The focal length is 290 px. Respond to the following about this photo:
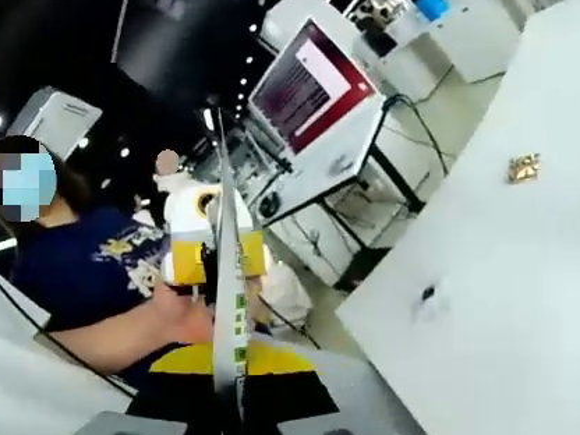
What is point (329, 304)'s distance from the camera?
6.096 feet

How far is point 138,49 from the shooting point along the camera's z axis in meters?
0.669

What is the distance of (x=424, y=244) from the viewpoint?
461 millimetres

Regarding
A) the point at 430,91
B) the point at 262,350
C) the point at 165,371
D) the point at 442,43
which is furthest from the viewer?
the point at 430,91

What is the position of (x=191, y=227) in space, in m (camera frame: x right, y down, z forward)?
(-0.090, 0.010, 0.261)

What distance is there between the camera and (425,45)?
2944 millimetres

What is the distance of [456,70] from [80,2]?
4084 millimetres

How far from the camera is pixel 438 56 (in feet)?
9.833

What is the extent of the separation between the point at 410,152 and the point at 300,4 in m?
3.390

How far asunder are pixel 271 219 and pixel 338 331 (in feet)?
3.823

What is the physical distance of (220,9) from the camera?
51.3 centimetres

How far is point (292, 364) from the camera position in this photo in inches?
3.56

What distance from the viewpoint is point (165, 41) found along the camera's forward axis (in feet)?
2.041

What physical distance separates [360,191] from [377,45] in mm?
2181

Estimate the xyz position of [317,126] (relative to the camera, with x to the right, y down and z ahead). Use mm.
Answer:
(75, -231, 728)

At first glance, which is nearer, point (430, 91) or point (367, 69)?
point (430, 91)

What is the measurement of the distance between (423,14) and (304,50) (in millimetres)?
2694

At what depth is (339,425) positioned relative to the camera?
57 mm

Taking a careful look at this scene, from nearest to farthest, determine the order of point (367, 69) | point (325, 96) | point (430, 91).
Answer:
point (325, 96)
point (430, 91)
point (367, 69)

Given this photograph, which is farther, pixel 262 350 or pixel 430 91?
pixel 430 91

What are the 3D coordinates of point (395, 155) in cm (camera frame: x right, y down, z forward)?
(78.0, -43.9, 202.7)

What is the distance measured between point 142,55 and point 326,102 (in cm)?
54.0

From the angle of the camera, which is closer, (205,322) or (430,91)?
(205,322)
